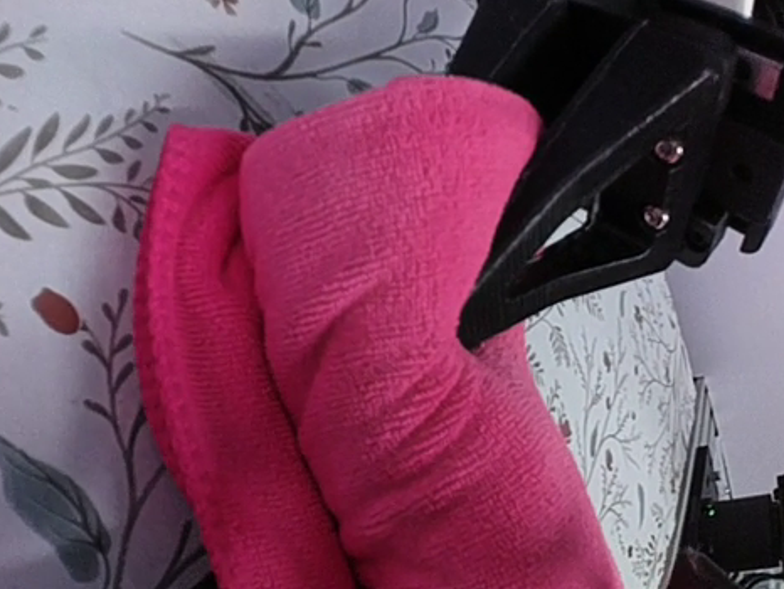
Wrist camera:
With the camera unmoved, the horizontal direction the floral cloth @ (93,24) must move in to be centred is right.
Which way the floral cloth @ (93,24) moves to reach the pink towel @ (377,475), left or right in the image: right.
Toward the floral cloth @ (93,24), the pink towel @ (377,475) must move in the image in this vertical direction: up.
